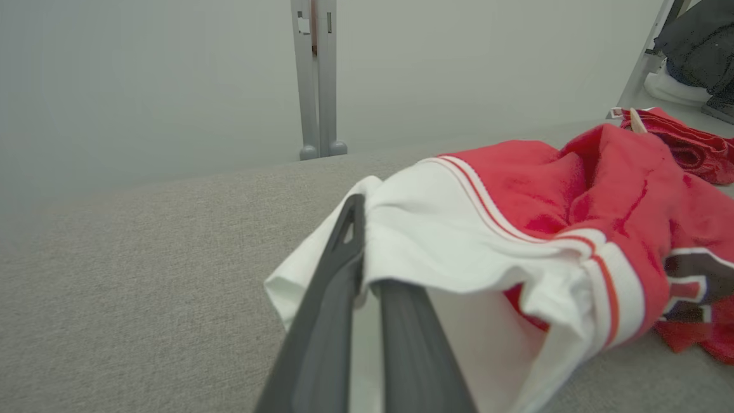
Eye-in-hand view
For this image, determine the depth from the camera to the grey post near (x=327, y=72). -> 59.9 centimeters
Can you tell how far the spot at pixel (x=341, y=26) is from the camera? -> 55.7 centimeters
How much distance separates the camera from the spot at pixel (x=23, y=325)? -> 18.2 centimeters
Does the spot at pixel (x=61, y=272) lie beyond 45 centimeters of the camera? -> no
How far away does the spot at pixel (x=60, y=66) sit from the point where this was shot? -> 43.1 centimeters
